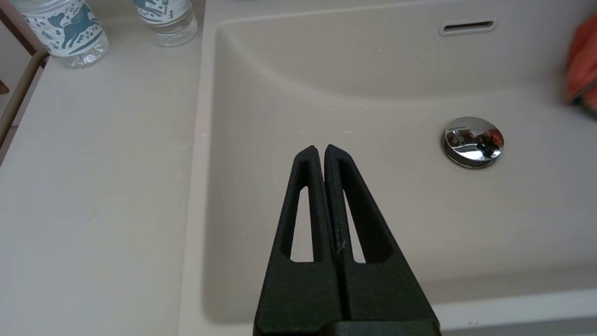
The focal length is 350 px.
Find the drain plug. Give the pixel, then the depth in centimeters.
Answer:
(473, 142), 33.9 centimeters

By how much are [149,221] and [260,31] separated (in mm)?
208

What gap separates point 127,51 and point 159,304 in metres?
0.338

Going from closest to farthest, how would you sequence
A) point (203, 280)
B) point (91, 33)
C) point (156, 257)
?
point (203, 280) < point (156, 257) < point (91, 33)

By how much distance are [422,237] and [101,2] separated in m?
0.467

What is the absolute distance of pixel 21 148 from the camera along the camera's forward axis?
366mm

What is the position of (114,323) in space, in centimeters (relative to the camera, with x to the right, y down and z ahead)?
(-13.9, 11.8, 25.5)

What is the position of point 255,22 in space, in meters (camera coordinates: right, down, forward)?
(-0.042, -0.140, 0.335)

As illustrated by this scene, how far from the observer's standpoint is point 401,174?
1.115 feet

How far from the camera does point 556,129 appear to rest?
1.162ft

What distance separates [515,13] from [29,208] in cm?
49.5

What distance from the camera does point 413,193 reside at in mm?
327

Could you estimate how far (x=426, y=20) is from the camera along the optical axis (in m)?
0.330

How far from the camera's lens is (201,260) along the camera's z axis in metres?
0.211

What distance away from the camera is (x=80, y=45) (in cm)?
39.8

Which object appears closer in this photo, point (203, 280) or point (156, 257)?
point (203, 280)

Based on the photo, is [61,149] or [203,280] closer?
[203,280]

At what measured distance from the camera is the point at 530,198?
315 millimetres
